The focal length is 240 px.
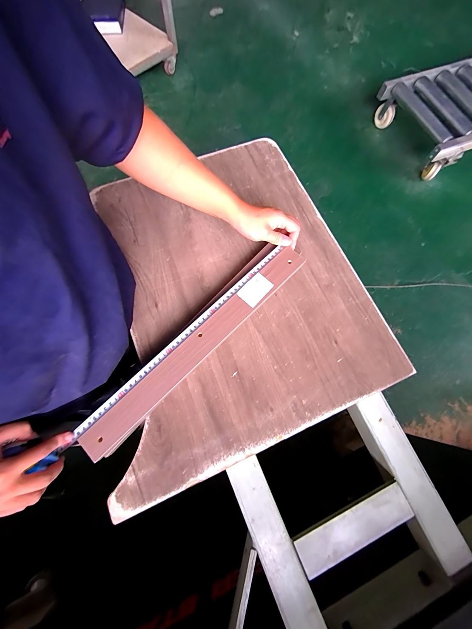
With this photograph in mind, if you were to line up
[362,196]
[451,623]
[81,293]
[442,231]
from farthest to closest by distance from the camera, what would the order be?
[362,196], [442,231], [451,623], [81,293]

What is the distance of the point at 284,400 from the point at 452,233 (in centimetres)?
191.8

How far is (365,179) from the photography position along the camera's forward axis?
1.812m

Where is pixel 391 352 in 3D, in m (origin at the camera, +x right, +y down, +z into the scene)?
(0.313, 0.077, 0.478)

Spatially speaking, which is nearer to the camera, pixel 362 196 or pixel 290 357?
pixel 290 357

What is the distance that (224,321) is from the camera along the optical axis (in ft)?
1.400

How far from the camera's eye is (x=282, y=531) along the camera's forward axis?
41.4 centimetres

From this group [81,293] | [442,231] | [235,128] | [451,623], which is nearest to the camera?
[81,293]

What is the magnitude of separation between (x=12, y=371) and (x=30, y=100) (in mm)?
241

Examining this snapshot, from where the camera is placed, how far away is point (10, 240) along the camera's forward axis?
0.600 feet

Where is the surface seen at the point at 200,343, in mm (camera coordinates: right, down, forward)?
(-62, 50, 412)

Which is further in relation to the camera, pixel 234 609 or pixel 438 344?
pixel 438 344

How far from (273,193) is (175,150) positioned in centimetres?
28.1

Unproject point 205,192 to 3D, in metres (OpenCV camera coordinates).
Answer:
(-0.052, -0.209, 0.406)

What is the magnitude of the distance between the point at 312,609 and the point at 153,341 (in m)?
0.523

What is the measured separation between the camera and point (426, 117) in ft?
4.978

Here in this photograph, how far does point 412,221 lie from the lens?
163.0cm

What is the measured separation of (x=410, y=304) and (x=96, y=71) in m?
1.829

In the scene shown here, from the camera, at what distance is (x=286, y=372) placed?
45.6 centimetres

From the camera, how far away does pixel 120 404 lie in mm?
381

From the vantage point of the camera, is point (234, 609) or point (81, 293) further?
point (234, 609)

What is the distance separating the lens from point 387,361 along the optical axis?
47.3 cm

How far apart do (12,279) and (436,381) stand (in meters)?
1.787
